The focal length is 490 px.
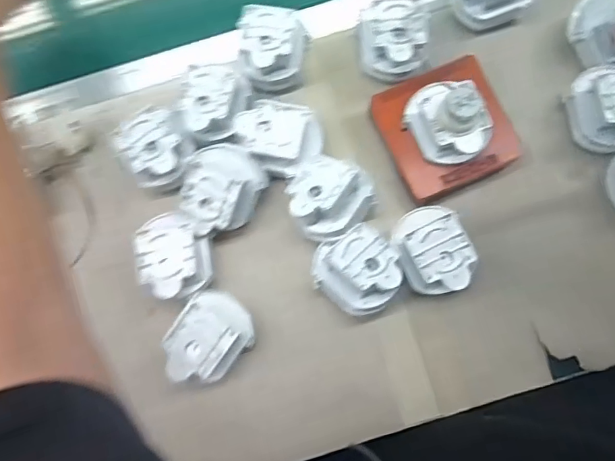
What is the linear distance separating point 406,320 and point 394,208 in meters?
0.098

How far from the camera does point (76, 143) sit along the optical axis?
0.432 meters

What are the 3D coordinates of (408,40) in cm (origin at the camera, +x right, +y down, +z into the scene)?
(8.4, -15.8, 40.7)

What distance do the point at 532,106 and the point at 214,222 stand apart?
300mm

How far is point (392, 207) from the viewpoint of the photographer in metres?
0.435

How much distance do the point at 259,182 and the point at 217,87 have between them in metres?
0.086

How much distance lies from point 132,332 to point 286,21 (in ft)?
0.976

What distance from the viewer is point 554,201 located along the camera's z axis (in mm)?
441

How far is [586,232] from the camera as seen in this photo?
0.431 metres

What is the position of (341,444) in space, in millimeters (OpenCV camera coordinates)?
(27, 167, 382)

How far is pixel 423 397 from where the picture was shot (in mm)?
404

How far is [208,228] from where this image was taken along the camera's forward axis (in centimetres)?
39.4

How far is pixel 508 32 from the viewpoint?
436 mm

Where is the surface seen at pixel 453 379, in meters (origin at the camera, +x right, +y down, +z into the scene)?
(0.122, 0.125, 0.410)

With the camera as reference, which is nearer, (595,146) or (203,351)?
(203,351)

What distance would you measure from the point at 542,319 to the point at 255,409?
251mm

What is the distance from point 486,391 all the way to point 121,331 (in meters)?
0.312

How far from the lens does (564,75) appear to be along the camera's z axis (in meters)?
0.421

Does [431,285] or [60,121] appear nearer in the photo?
[431,285]

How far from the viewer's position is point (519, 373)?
0.404 m

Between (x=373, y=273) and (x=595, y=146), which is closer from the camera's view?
(x=373, y=273)
